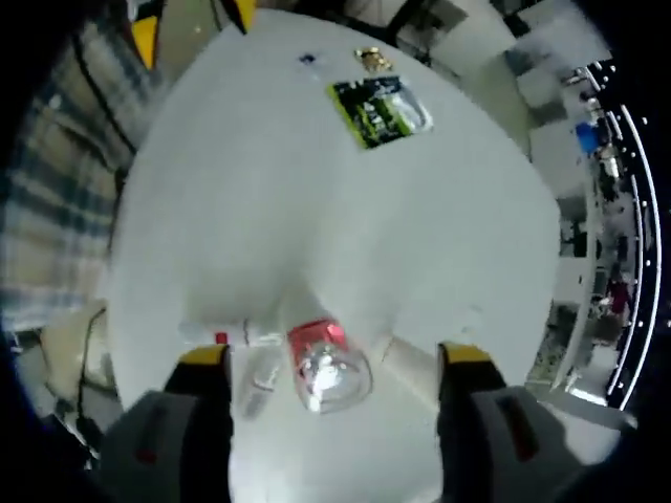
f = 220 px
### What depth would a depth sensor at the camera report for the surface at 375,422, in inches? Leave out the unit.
11.3

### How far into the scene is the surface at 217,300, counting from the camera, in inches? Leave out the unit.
8.8

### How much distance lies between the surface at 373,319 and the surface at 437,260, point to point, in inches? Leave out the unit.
5.1

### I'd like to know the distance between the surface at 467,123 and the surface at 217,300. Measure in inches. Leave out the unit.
20.3

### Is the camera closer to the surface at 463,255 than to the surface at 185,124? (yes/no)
No.

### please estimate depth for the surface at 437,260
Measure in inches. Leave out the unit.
12.0

